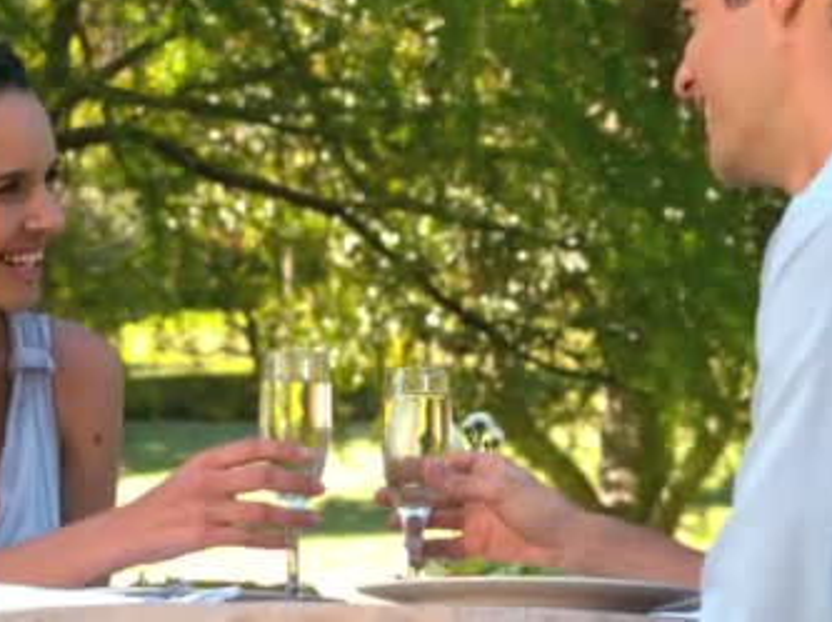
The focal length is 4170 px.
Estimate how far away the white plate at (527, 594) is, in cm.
404.3
